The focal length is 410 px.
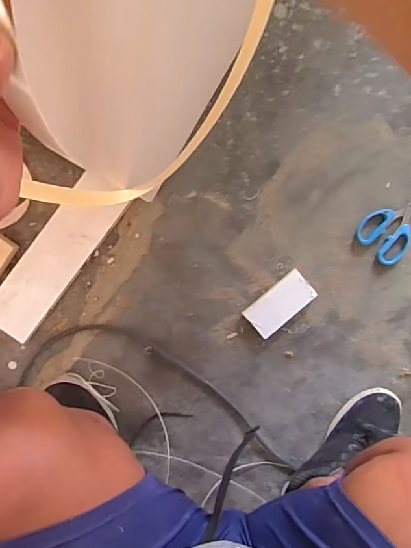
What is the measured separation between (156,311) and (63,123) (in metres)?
0.417

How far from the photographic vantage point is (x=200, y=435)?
0.672 meters

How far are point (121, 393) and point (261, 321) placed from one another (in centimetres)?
26.1

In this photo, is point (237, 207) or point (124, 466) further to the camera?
point (237, 207)

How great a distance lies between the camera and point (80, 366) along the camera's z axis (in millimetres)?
671

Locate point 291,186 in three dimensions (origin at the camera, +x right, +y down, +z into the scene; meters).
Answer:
(0.136, -0.136, 0.626)

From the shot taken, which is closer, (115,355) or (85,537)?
(85,537)

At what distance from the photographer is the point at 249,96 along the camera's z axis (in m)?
0.613

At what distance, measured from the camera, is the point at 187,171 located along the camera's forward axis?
625 millimetres

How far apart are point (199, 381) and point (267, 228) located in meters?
0.273

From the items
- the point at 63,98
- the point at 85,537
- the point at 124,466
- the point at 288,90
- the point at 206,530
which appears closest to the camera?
the point at 63,98

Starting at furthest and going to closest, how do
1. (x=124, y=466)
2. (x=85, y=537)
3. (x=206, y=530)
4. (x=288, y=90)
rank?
(x=288, y=90)
(x=206, y=530)
(x=124, y=466)
(x=85, y=537)

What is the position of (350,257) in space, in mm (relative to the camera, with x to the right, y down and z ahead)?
(235, -27, 632)

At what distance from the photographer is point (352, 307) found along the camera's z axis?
25.14 inches

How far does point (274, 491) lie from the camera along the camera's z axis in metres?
0.665

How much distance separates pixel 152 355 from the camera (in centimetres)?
66.6

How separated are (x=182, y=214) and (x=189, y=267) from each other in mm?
81

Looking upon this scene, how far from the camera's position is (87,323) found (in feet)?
2.180

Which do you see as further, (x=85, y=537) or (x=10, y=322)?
(x=10, y=322)

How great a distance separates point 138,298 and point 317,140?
1.212 ft

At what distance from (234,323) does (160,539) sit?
340mm

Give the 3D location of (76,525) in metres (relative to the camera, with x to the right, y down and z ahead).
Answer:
(-0.092, 0.182, 0.296)

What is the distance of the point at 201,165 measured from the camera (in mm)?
623
